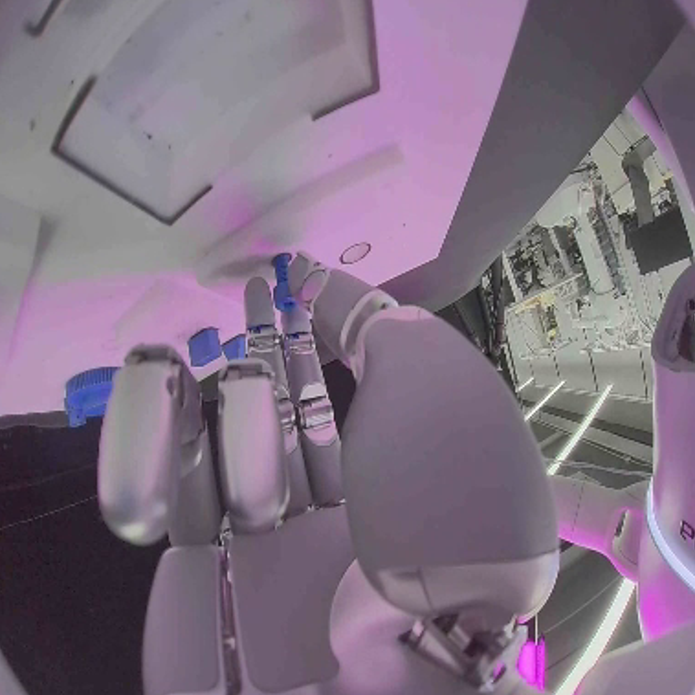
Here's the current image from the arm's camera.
Tell me if pixel x=235, y=310 is beyond 10 cm from the camera. Reply YES or NO.
Answer: YES
What is the distance between the camera and the small blue peg located at x=283, y=266 in centimetres?
Answer: 12.5
Which is nearer to the camera, would you say: pixel x=552, y=321 or pixel x=268, y=281?
Answer: pixel x=268, y=281
From this vantage point, how far off is pixel x=314, y=244 in centimetres?
Answer: 13.5
Estimate the distance from the camera to pixel x=330, y=206. In centimetres, please.
Answer: 11.2
Say the depth of pixel x=354, y=250. In centimetres, please.
Answer: 16.0
Compute the depth of pixel x=439, y=158 in camera coordinates. In centimetres, please.
Answer: 11.0
Quick check: how far is the small blue peg located at x=283, y=266 from pixel x=314, y=244 in centimetres?
Answer: 2.2
